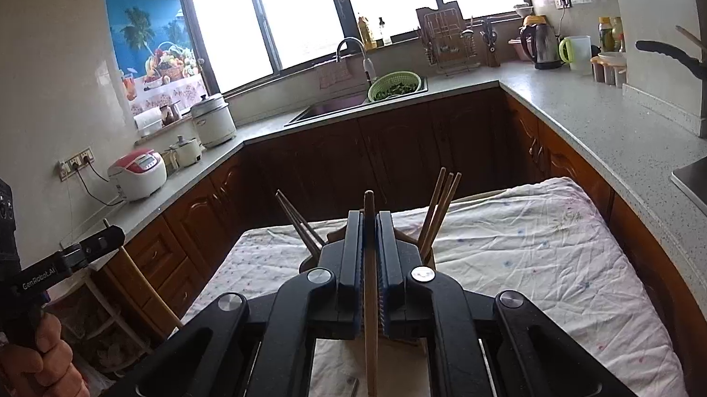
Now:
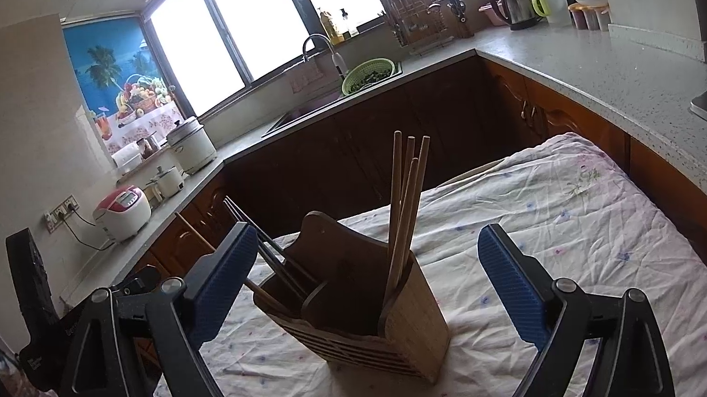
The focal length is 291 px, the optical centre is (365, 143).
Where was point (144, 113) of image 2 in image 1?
[170, 81]
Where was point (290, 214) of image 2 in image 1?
[301, 200]
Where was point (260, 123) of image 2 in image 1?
[282, 111]
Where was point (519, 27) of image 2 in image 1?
[543, 67]
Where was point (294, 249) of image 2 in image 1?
[336, 236]
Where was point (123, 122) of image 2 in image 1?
[148, 86]
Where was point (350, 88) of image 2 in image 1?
[376, 95]
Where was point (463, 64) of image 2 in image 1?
[486, 92]
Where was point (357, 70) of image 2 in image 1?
[385, 79]
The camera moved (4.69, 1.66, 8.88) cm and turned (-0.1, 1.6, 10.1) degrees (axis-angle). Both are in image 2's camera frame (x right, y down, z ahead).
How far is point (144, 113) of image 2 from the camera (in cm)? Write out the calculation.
Same point in image 1: (170, 81)
Lens distortion: too large to triangulate
Depth ≈ 172.9 cm
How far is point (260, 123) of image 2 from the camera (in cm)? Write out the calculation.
Same point in image 1: (282, 111)
Lens distortion: small
With the camera's turn undone = (282, 111) rotated by (0.1, -1.6, -10.1) degrees = (269, 126)
Disparity in x = 269 - 260 = 9 px, too small to triangulate
Depth ≈ 202.6 cm
